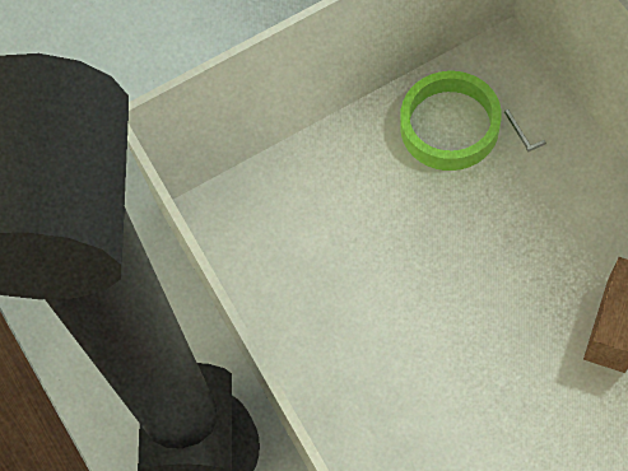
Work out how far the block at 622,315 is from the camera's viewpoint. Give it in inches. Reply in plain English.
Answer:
The block at 622,315 sits about 35.1 in away.
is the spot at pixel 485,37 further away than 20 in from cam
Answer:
yes
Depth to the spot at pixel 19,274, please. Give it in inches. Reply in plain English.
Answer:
It's roughly 17.6 in from the lens.
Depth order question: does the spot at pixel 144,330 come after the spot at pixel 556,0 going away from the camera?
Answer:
no
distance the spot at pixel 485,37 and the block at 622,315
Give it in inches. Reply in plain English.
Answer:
Approximately 12.8 in.
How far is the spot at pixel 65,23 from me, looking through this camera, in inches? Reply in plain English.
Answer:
About 44.1 in.
